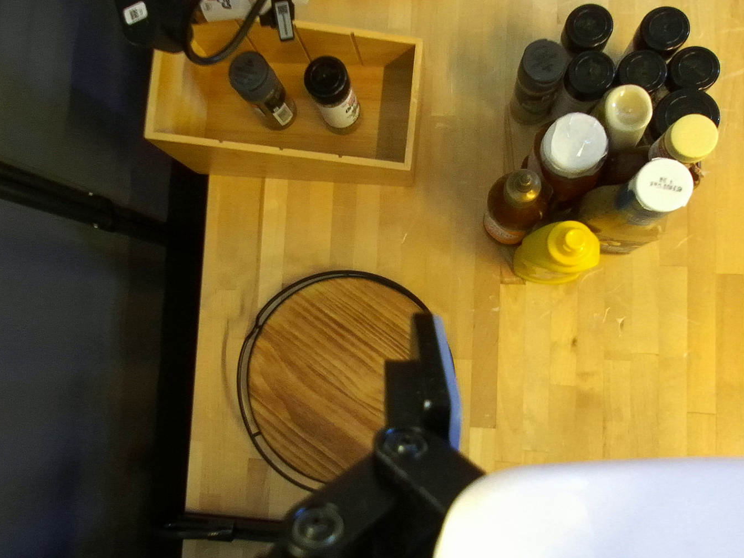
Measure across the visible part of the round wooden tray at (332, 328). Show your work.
Actual size ≈ 24.2 cm
Opposite edges: (277, 471), (359, 272)
Size in the image = sqrt((359 - 277)^2 + (471 - 272)^2) = 215 px
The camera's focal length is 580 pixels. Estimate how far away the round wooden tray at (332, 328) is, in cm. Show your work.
Depth = focal length * actual size / size in the image = 580 * 24.2 / 215 = 65.3 cm
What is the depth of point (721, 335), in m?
0.618
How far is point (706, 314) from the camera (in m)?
0.622
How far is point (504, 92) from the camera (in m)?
0.674
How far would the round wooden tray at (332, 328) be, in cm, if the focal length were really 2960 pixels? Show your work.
Depth = focal length * actual size / size in the image = 2960 * 24.2 / 215 = 333.2 cm
